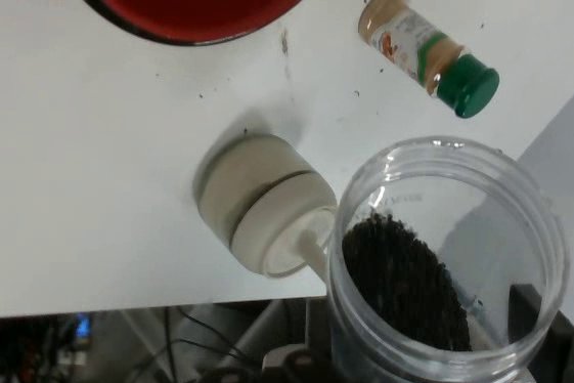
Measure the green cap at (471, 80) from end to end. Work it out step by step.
True size ≈ 3.2 cm
Edge pixels: (450, 105), (485, 66)
Apparent size = sqrt((485 - 450)^2 + (105 - 66)^2) = 52 px
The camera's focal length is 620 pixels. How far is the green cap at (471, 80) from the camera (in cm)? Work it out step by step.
Distance = focal length * true size / apparent size = 620 * 3.2 / 52 = 38.2 cm
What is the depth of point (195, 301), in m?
0.551
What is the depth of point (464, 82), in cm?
39.0
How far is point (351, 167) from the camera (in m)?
0.573
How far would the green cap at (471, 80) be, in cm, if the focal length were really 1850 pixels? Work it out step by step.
Distance = focal length * true size / apparent size = 1850 * 3.2 / 52 = 113.8 cm
